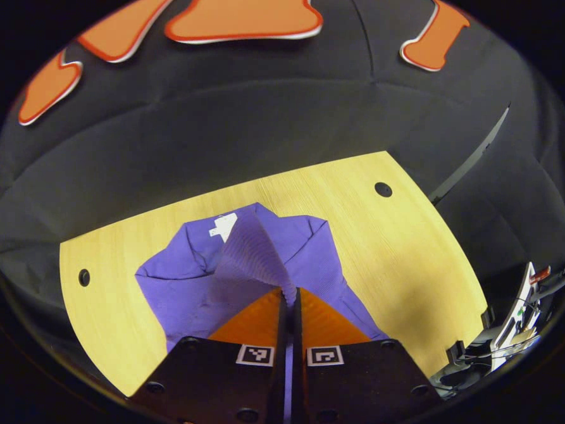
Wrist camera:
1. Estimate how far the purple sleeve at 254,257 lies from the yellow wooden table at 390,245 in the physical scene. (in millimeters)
374 mm.
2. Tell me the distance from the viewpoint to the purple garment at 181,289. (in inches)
14.2 in.
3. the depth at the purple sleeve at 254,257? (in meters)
0.179 m.
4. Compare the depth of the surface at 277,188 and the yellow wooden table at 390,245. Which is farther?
The surface at 277,188.
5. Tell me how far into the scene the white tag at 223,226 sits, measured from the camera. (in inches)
17.6 in.
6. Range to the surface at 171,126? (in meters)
0.256 m.
